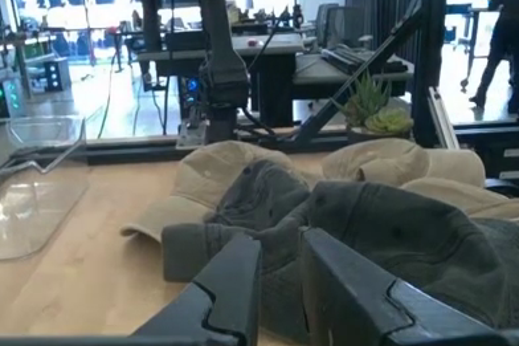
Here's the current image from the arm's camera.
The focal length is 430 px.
In the image from the wrist camera, what shift lines the gripper up on the dark hat seen at column 485, row 264?
right: 160 mm and down: 108 mm
Estimate how much forward motion is left before the fingertips draw level with the dark hat seen at column 485, row 264.
155 mm
